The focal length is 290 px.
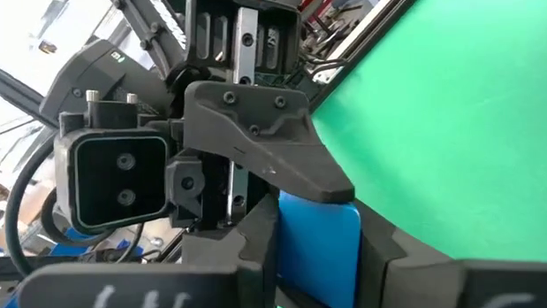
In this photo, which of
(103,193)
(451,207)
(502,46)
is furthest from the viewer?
(502,46)

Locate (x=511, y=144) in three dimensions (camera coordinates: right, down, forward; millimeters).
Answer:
(197, -8, 235)

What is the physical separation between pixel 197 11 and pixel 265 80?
45mm

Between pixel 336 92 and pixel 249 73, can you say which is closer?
pixel 249 73

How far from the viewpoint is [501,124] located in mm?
253

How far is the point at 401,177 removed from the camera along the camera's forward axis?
0.303 metres

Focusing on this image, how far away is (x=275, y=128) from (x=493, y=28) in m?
0.366

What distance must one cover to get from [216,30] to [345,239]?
0.370ft

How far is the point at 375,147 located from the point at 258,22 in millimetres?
271

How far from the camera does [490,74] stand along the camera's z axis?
0.978 ft

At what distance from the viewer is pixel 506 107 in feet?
0.852

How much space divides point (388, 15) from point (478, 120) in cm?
37.0

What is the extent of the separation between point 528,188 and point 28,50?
455.9 cm

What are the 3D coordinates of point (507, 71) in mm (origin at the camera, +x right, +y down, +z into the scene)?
(234, -82, 284)

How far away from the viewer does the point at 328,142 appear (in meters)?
0.465

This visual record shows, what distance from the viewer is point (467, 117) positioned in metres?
0.287

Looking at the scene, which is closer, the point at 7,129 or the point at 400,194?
the point at 400,194

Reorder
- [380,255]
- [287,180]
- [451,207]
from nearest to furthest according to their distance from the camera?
[380,255], [287,180], [451,207]

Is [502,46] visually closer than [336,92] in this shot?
Yes

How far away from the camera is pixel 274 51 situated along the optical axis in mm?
145

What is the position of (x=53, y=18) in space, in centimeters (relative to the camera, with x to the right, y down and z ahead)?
(-261.0, -160.9, 336.1)

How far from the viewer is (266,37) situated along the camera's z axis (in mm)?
145

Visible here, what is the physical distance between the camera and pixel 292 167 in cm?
8.3
